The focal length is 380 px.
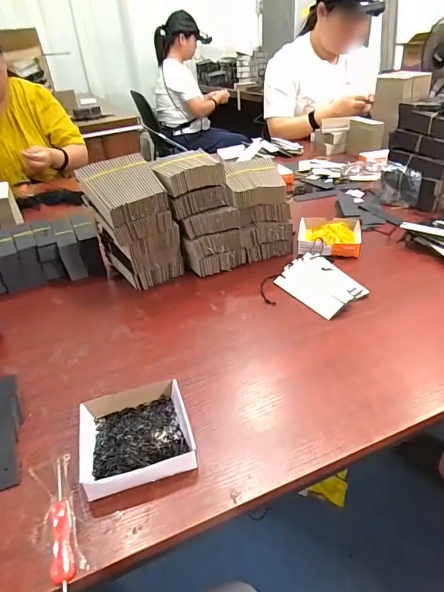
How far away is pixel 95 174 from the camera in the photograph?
59.6 centimetres

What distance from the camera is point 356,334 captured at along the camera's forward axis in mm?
508

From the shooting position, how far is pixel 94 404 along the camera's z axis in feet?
1.355

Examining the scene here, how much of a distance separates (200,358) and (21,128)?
53.52 inches

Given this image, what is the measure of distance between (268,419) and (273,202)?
384mm

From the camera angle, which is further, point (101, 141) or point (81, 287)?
point (101, 141)

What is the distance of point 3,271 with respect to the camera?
0.638 meters

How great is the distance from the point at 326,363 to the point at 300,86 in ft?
4.726

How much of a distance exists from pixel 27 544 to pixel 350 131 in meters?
1.362

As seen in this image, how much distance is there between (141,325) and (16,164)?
1.244 metres

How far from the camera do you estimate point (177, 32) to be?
2.301 metres

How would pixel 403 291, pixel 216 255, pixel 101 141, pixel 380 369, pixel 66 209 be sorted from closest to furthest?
1. pixel 380 369
2. pixel 403 291
3. pixel 216 255
4. pixel 66 209
5. pixel 101 141

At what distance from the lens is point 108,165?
0.610 meters

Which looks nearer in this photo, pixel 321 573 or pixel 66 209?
pixel 321 573

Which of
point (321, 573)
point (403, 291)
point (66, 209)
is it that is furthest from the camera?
point (66, 209)

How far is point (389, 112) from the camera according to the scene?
121.9 centimetres

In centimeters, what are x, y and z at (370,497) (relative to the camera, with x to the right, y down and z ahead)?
(41.4, 56.4, 106.6)

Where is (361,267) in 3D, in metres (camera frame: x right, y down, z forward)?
(0.241, -0.050, 0.660)

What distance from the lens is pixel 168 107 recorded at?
7.985ft

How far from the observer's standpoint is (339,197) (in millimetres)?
888

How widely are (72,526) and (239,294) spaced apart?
1.256ft

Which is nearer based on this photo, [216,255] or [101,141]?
[216,255]

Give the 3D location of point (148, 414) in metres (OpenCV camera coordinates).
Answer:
(-0.081, 0.130, 0.417)
